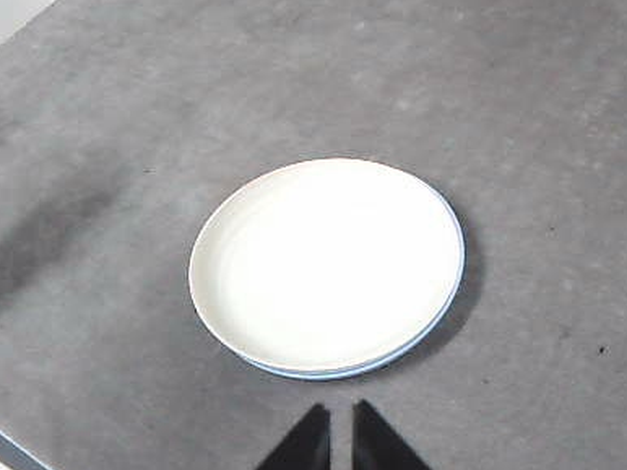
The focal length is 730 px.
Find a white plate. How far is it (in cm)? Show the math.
Position in the image: (327, 265)
Edges: (189, 269), (462, 269)
Size in the image = 462 - 189 = 273 px
Real size ~ 20.9 cm
Depth = focal length * real size / size in the image = 730 * 20.9 / 273 = 55.9 cm
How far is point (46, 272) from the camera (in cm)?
63.0
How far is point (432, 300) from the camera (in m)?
0.522
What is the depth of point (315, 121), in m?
0.678
